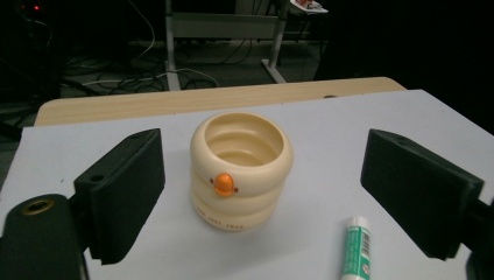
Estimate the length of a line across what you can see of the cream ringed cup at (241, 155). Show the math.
True size ≈ 12.6 cm
Edge pixels: (241, 112), (241, 230)
Size in the image = 230 − 112 = 118 px
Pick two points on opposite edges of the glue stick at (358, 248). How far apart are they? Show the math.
True size ≈ 2.4 cm
Edge pixels: (345, 248), (369, 248)
Size in the image = 369 − 345 = 24 px
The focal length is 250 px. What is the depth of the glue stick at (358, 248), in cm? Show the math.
Distance = focal length × true size / size in the image = 250 × 2.4 / 24 = 25.0 cm
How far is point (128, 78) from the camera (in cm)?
164.3
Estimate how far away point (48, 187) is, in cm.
28.4
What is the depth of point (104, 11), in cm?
133.2
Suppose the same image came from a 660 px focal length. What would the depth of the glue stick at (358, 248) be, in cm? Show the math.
Distance = focal length × true size / size in the image = 660 × 2.4 / 24 = 66.0 cm
